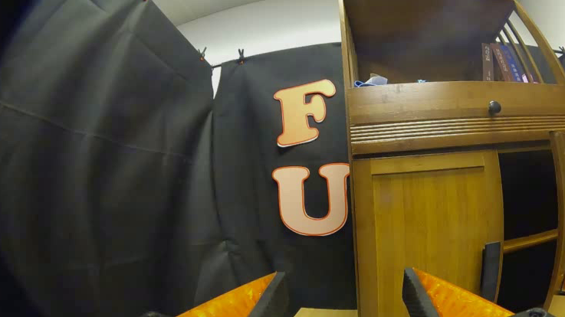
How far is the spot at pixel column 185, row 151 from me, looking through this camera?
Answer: About 106.9 centimeters.
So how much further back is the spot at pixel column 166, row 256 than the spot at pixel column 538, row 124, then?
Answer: About 62.3 centimeters.
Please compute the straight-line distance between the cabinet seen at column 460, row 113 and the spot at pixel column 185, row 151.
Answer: About 105.5 centimeters.
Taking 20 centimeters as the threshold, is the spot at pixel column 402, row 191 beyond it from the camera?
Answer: Yep.
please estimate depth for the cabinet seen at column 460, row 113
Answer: About 30.6 centimeters.
